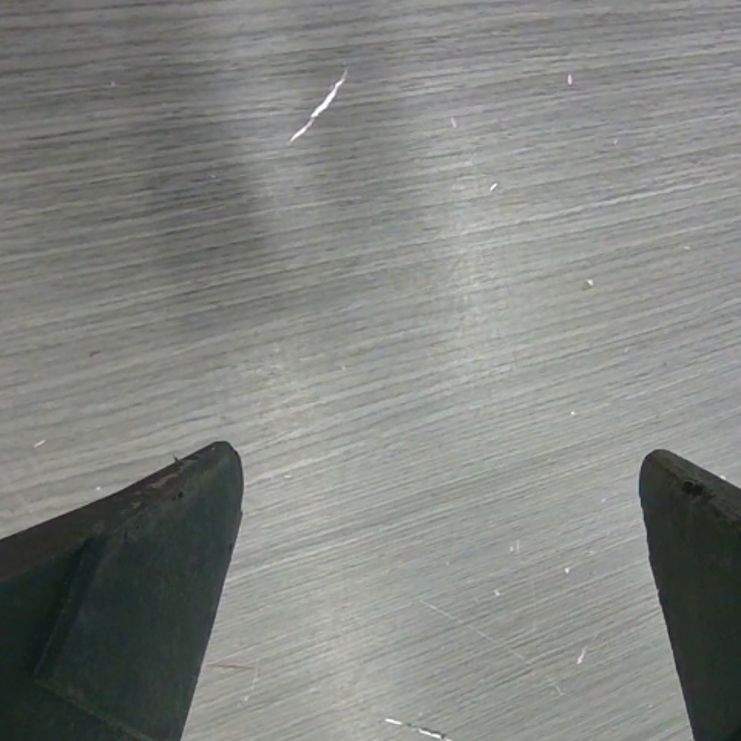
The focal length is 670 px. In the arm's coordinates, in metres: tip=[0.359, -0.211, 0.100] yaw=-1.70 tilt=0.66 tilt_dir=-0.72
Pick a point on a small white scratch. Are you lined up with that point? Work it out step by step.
Small white scratch: at (328, 99)
Spot straight below the gripper: (343, 352)
Error right in the image ~ -0.002 m
Error up in the image ~ 0.078 m
Image right, in the arm's axes = (cos(yaw), sin(yaw)) = (cos(-1.70), sin(-1.70)) = (-0.129, -0.992)
Image up, in the arm's axes = (-sin(yaw), cos(yaw)) = (0.992, -0.129)
Move = error right * image right + error up * image up = -0.002 * (-0.129, -0.992) + 0.078 * (0.992, -0.129) = (0.078, -0.008) m
Target = tip + move = (0.359, -0.211) + (0.078, -0.008) = (0.437, -0.219) m
Distance to move = sqrt(0.078**2 + (-0.008)**2) = 0.078 m
Lined up (within 0.02 m)? 0.078 >= 0.02, so no
